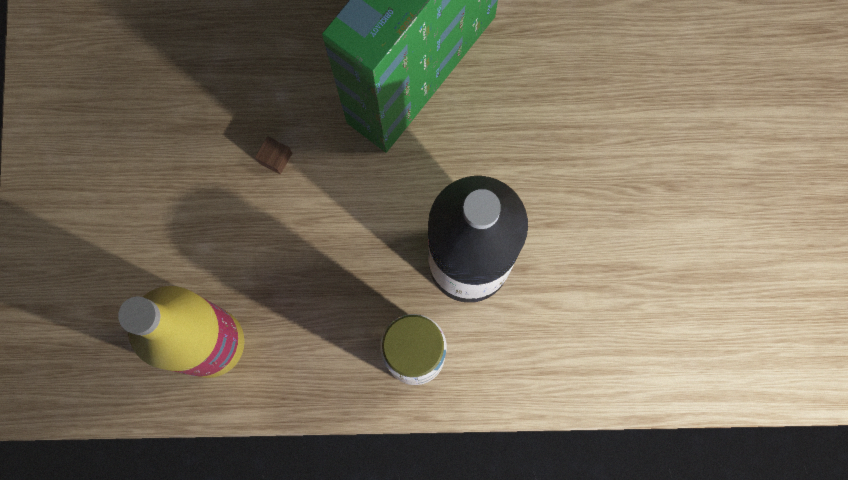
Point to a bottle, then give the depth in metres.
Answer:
(475, 237), 0.944 metres

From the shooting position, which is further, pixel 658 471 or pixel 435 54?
pixel 658 471

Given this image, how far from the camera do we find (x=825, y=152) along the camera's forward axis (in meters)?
1.240

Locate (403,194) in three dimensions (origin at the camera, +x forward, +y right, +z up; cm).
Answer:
(123.5, -2.2, 5.0)

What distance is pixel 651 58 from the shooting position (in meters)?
1.258

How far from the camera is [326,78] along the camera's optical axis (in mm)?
1256

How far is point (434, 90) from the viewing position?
1.242 m

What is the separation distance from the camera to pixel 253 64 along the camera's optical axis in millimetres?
1260

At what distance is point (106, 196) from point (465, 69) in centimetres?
41.9

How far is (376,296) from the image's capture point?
121.7 centimetres

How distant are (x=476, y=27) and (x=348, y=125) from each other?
6.93 inches

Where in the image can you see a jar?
(413, 349)

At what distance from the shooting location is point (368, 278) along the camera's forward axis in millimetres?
1220

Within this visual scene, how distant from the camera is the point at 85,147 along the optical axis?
1.245 metres

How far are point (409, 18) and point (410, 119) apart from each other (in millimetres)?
276

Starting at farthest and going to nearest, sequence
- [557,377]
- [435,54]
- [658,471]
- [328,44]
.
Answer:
[658,471] > [557,377] > [435,54] > [328,44]

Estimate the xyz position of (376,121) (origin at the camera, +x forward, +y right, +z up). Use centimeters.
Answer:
(112.7, -4.7, 11.8)

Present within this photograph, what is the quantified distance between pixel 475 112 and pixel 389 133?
0.117 metres

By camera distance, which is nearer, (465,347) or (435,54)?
(435,54)
